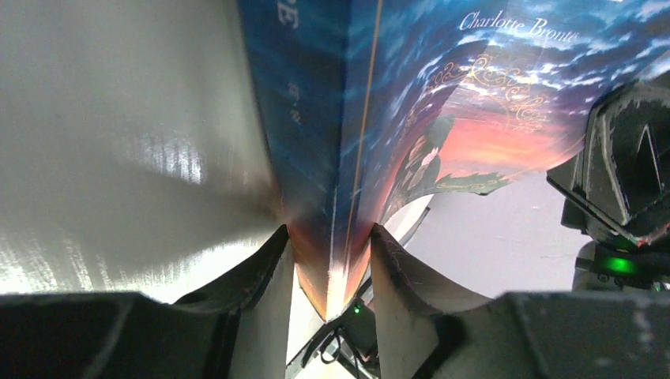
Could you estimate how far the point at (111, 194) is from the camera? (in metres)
Approx. 0.068 metres.
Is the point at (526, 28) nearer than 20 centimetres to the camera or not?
Yes.
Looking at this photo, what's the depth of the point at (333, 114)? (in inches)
Approx. 2.9 inches.
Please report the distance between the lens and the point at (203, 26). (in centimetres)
Approx. 6.2 centimetres.
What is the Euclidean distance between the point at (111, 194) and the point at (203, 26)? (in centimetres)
Approx. 3.8 centimetres.
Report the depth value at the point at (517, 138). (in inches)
Approx. 5.8 inches.
